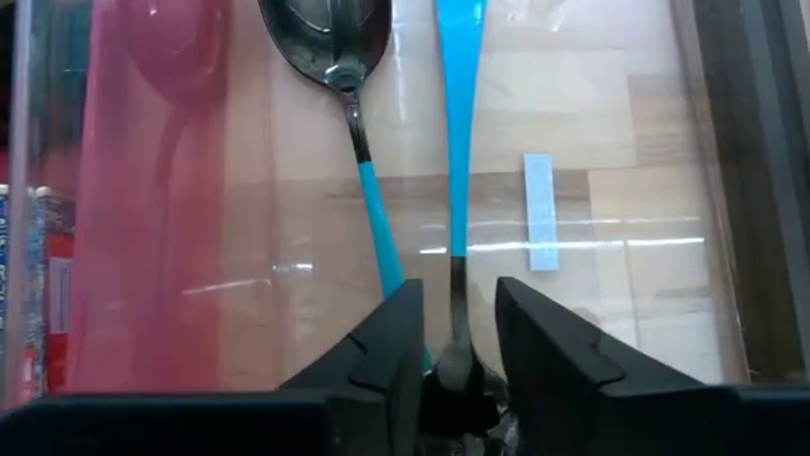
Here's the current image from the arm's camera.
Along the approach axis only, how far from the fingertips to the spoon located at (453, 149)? about 2.0 in
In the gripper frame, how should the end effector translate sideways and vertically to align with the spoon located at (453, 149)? left: 0.1 in / up: 1.2 in
